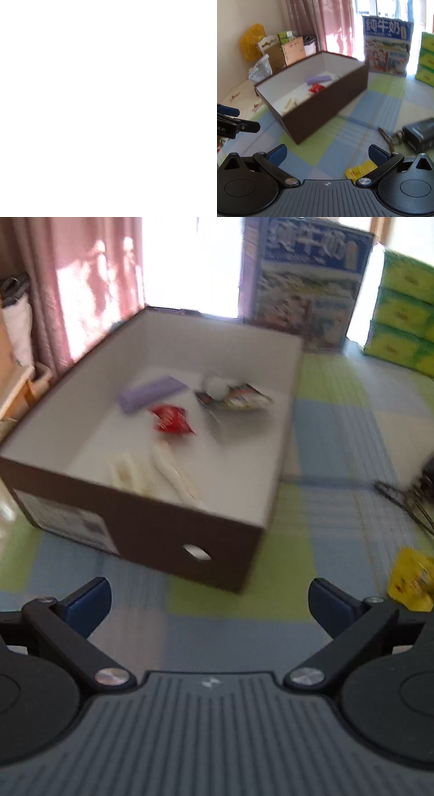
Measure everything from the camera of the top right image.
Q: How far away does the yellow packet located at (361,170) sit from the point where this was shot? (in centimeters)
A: Depth: 24.1 cm.
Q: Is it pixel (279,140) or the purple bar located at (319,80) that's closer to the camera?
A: Pixel (279,140), I think.
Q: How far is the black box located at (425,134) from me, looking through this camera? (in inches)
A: 8.5 in or so.
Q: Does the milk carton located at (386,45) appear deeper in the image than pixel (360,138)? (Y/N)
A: Y.
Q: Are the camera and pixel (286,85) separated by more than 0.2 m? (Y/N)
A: Y.
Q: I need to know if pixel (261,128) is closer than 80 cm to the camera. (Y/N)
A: Y.
